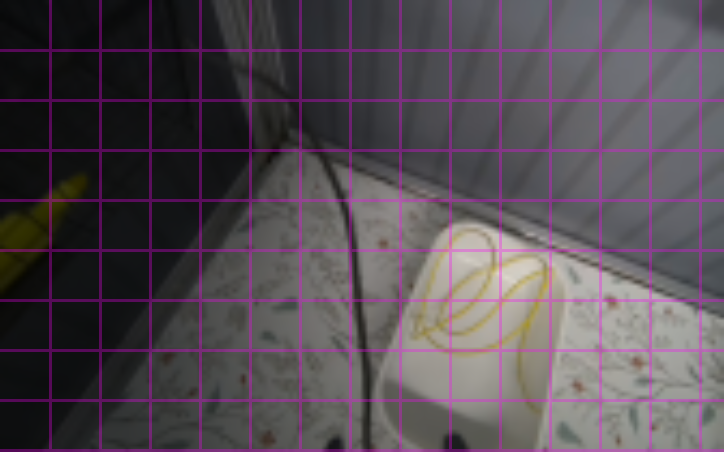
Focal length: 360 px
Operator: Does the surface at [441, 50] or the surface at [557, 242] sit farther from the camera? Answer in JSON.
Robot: {"estimate": "surface at [557, 242]"}
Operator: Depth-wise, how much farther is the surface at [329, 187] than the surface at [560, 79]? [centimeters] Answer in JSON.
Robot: {"estimate_cm": 15.6}
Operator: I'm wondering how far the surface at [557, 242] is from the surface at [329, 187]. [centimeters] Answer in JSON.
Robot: {"estimate_cm": 33.6}
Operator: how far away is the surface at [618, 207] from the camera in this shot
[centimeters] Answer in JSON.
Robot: {"estimate_cm": 44.3}
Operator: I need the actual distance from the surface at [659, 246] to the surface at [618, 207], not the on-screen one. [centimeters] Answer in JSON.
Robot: {"estimate_cm": 9.2}
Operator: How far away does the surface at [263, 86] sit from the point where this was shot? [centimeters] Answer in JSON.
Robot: {"estimate_cm": 52.8}
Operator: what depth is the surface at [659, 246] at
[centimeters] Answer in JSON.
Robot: {"estimate_cm": 45.9}
